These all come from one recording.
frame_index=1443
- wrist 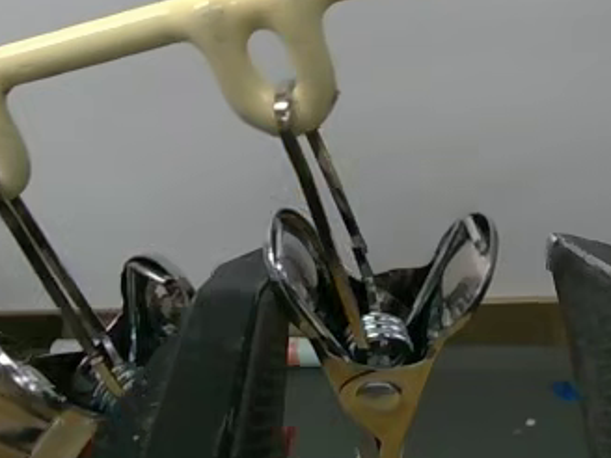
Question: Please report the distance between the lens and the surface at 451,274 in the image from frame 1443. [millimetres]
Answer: 110 millimetres

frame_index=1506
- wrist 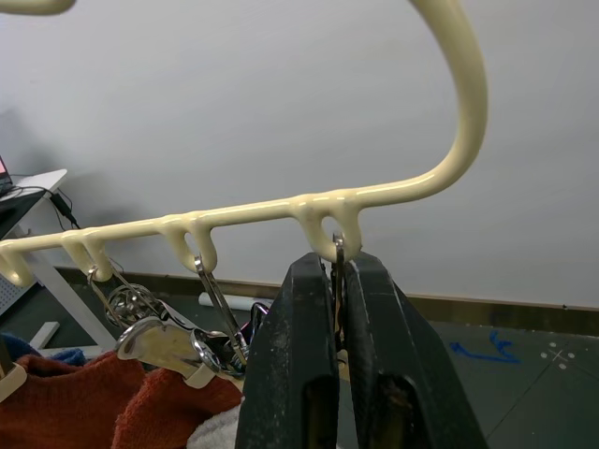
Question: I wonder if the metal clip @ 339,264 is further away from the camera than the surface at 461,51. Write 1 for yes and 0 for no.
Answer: 1

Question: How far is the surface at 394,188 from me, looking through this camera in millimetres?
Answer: 84 millimetres

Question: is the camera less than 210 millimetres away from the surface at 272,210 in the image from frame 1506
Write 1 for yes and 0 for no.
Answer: 1

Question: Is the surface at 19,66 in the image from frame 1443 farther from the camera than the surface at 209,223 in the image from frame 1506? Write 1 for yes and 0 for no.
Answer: 1

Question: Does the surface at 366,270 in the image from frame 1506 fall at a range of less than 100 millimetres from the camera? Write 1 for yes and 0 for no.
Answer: 1

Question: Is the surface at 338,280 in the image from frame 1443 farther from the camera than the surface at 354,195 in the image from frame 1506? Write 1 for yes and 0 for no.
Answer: 1

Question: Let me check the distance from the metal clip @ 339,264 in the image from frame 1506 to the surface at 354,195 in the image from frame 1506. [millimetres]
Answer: 17 millimetres

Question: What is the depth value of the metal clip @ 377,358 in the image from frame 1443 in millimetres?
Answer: 113 millimetres

